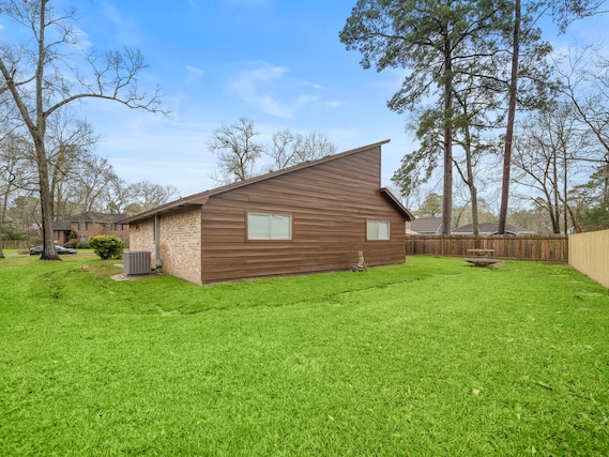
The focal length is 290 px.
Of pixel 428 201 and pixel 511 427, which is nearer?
pixel 511 427

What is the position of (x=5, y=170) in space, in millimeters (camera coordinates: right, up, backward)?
(-16091, 3115, -15570)

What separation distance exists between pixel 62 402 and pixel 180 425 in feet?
3.89

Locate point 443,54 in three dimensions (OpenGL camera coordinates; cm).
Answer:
(830, 1042, -1761)

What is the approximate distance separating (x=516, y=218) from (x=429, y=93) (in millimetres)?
42269

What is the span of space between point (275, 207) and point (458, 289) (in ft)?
19.1

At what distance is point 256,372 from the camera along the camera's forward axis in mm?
3048

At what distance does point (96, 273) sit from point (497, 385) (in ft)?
39.4

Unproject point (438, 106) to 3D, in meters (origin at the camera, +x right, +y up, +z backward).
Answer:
(8.34, 7.62, -18.39)

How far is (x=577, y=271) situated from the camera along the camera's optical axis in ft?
38.5

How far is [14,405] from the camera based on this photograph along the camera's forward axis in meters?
2.47

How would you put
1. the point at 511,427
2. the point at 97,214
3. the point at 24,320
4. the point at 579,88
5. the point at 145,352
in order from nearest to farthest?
the point at 511,427
the point at 145,352
the point at 24,320
the point at 579,88
the point at 97,214

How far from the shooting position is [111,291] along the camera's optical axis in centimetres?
745

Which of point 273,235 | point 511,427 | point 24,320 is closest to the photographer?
point 511,427

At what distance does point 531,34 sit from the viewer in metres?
15.3

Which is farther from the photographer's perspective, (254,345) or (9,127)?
(9,127)

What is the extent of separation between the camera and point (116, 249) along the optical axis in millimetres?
16299

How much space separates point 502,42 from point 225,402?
21.2 m

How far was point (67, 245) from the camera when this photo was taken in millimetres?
33486

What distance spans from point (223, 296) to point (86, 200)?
36412 millimetres

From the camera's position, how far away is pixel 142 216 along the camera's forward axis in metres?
11.7

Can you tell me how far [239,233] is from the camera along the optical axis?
887 cm

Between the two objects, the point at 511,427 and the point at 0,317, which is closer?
the point at 511,427
